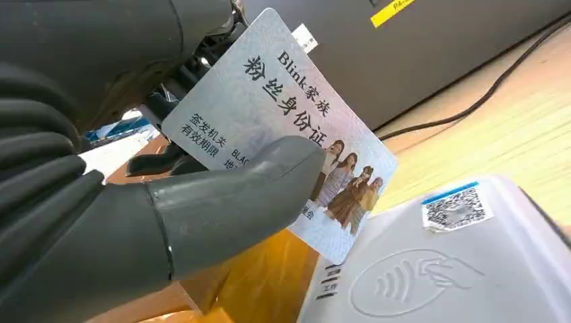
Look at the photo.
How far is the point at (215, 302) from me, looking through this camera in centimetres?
Around 12.0 centimetres.
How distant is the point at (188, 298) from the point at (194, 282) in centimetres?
The distance is about 0.6 centimetres.
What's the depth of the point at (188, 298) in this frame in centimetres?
The camera is 11.2 centimetres from the point at (188, 298).
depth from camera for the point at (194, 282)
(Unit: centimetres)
Roughly 11.6 centimetres from the viewpoint.
